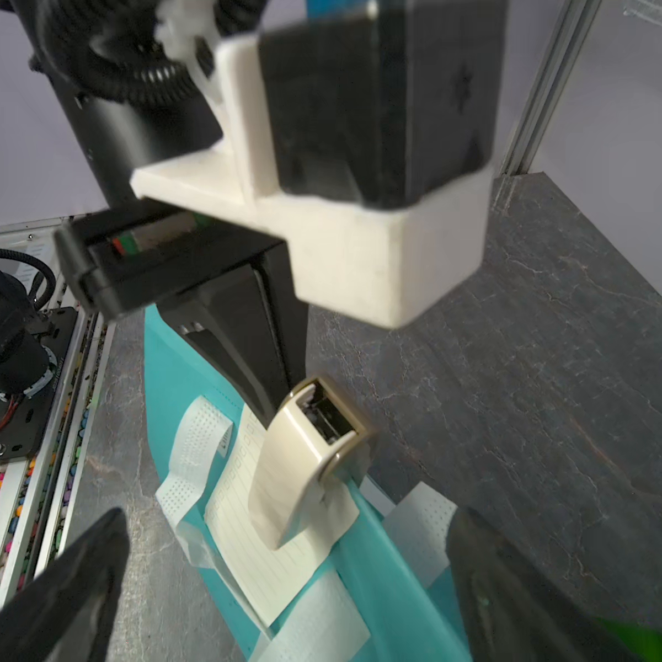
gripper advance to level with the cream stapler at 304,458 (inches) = 1.2
